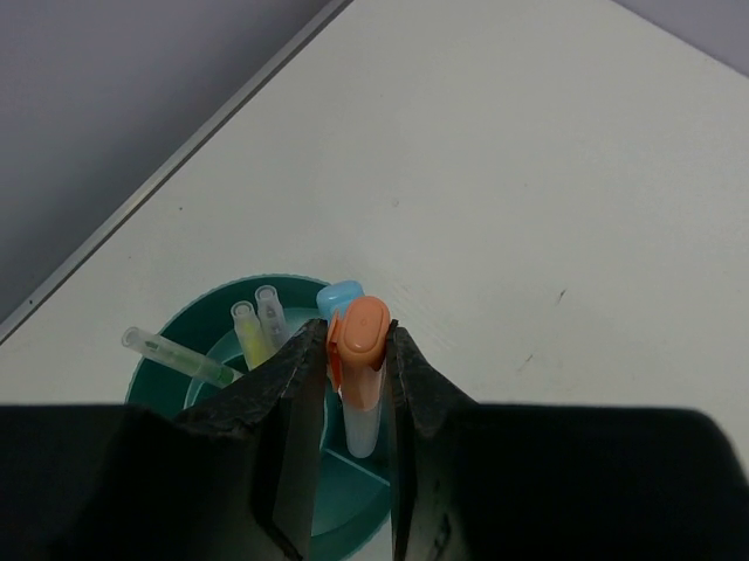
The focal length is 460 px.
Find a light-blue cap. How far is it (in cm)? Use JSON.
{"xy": [341, 293], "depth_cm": 22.3}
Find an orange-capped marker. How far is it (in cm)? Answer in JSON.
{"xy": [361, 374], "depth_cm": 14.3}
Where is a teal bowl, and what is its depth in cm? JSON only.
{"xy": [150, 387], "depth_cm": 24.4}
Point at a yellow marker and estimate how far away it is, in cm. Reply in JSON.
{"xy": [248, 333], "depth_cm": 17.7}
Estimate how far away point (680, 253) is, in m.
0.352
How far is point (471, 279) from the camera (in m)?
0.346
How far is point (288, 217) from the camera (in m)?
0.361
